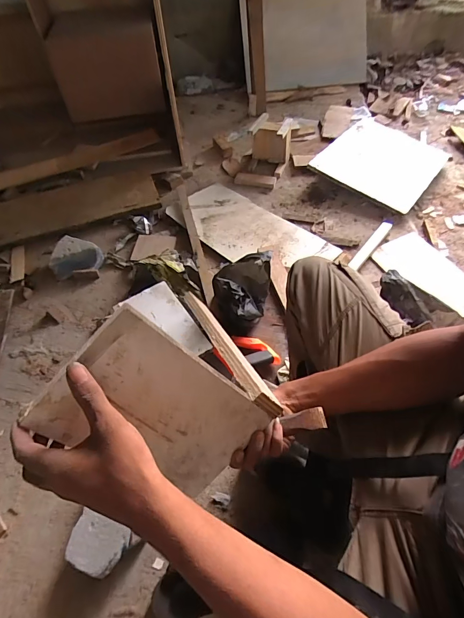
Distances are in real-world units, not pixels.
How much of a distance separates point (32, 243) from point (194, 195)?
0.56 metres

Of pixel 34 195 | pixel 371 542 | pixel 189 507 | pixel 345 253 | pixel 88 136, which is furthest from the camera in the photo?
pixel 88 136

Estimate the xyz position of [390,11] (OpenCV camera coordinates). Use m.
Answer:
(0.831, -1.562, 1.832)

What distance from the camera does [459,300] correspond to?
0.97m

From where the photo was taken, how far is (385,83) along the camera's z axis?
69.71 inches

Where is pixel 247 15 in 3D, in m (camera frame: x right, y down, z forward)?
(0.060, -1.156, 1.373)

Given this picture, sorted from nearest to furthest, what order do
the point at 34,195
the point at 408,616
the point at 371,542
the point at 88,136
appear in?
the point at 408,616
the point at 371,542
the point at 34,195
the point at 88,136

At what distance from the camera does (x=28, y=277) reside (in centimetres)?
103.4

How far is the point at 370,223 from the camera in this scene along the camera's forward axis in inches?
44.68

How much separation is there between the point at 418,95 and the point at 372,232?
1.15 m

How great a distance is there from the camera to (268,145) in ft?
4.21

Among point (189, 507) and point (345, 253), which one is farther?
point (345, 253)

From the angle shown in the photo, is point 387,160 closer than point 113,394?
No

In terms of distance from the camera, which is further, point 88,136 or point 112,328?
point 88,136

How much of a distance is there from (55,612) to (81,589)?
48mm

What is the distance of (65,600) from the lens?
1.973 feet

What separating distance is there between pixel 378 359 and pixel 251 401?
0.580 ft

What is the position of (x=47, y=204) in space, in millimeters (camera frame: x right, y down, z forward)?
(-652, -368, 1233)

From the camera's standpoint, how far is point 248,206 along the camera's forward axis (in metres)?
1.21

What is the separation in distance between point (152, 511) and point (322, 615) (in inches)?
5.48

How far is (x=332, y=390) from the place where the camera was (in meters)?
0.47

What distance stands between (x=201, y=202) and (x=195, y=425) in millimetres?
975

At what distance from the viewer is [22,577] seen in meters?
0.62
